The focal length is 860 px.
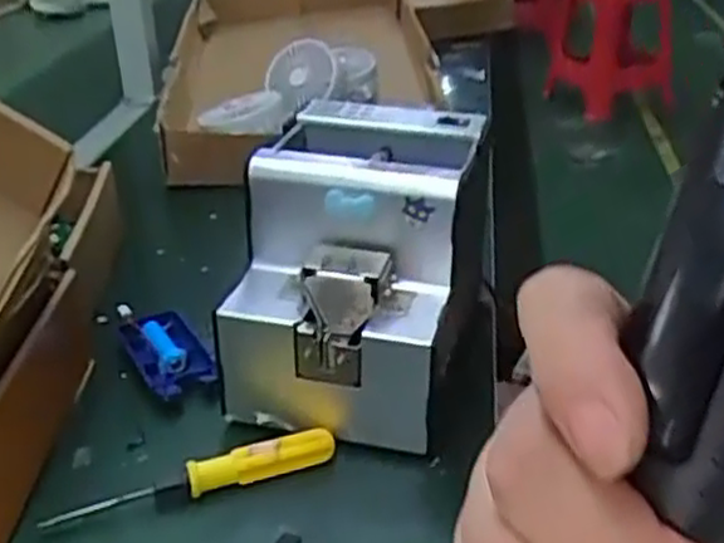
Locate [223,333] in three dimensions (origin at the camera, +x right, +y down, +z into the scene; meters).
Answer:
(-0.077, 0.035, 0.482)

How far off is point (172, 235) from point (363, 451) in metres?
0.317

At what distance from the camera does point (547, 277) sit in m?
0.182

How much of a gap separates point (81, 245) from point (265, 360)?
28.8cm

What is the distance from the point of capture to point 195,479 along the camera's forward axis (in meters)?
0.463

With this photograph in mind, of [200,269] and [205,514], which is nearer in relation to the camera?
[205,514]

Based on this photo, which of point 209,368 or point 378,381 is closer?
point 378,381

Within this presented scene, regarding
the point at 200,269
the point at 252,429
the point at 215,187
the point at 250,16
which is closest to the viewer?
the point at 252,429

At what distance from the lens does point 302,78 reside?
96.5cm

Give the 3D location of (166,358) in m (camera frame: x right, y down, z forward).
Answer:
(-0.126, 0.056, 0.559)

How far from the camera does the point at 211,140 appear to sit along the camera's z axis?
2.542 ft

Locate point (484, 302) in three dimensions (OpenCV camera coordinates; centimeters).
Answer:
(9.1, 2.3, 63.9)

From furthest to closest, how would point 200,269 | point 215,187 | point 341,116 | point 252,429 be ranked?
point 215,187 > point 200,269 > point 341,116 > point 252,429

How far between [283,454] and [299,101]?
563 mm

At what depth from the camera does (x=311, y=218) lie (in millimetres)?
500

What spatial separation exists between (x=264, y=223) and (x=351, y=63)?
0.577 m

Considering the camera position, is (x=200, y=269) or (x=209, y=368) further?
(x=200, y=269)

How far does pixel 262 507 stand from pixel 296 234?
0.507 ft

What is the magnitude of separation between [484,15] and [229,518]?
114.0cm

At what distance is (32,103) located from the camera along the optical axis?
5.709 feet

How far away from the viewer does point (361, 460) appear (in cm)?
48.9

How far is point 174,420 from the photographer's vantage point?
517mm

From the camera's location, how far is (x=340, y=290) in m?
0.464
